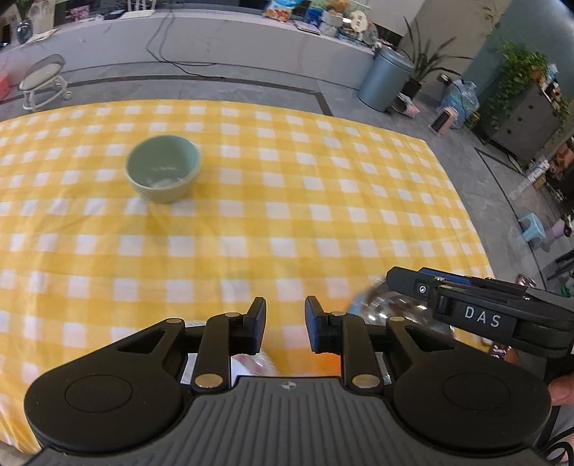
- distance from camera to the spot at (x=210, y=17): 106 cm
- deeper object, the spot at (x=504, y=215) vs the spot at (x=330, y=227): The spot at (x=504, y=215)
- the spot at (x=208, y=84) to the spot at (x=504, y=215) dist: 210 cm
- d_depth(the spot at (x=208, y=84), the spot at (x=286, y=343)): 90 cm
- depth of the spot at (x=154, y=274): 27 cm
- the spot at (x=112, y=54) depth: 104 cm
